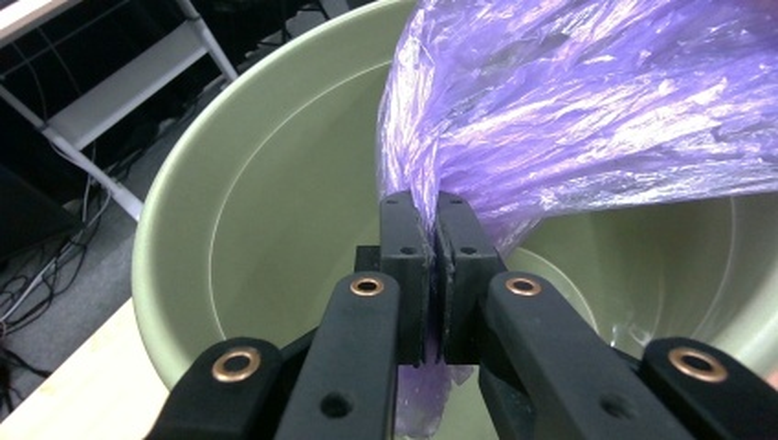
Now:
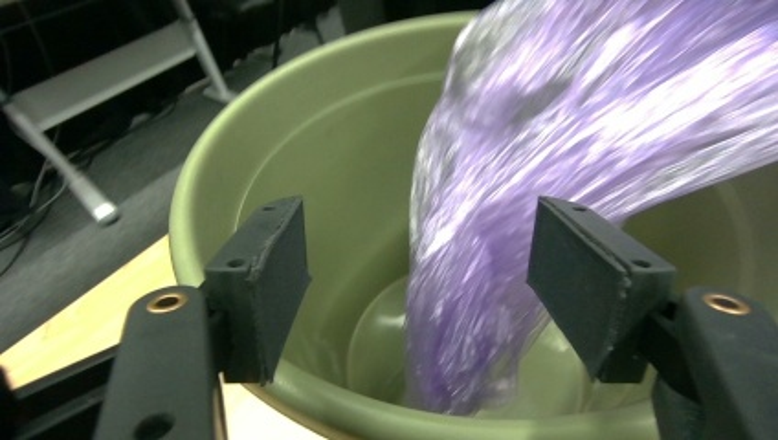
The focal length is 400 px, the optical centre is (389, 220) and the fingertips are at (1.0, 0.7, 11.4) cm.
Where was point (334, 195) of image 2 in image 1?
[323, 193]
